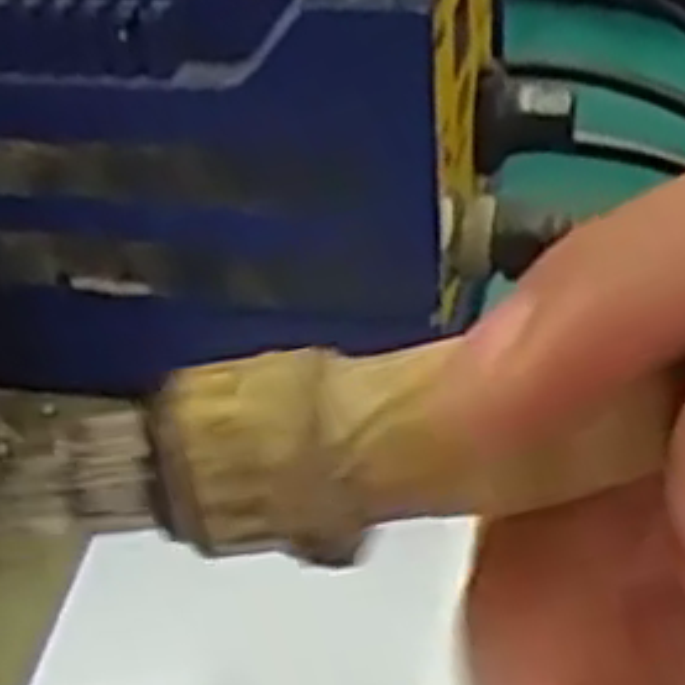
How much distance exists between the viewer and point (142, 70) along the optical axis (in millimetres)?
264

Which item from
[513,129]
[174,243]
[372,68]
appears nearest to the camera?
[372,68]

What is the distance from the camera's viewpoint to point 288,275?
278 mm

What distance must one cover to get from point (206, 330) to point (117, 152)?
0.038 m

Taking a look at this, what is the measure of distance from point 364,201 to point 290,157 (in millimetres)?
16

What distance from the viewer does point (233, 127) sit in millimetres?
266

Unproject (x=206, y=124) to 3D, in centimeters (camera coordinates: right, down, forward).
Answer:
(-2.4, -3.9, 26.6)

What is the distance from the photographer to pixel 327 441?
147 mm

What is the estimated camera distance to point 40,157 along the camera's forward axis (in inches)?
10.86

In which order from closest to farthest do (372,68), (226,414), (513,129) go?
1. (226,414)
2. (372,68)
3. (513,129)

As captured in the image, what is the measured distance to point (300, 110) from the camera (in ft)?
0.860

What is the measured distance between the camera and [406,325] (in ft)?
0.917

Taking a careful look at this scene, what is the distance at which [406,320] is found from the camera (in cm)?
27.9

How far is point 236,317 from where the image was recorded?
0.933 feet

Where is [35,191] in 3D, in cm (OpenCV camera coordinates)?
(-5.8, -2.8, 27.9)

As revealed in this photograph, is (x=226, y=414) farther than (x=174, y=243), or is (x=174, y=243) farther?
(x=174, y=243)

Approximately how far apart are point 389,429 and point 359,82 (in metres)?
0.123

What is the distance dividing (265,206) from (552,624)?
14.0cm

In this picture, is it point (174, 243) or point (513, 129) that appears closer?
point (174, 243)

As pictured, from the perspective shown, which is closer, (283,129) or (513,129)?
(283,129)

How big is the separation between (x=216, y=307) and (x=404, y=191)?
0.045 m

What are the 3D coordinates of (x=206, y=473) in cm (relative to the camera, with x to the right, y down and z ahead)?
(-1.4, 1.3, 14.8)

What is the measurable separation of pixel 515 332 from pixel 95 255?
163 millimetres
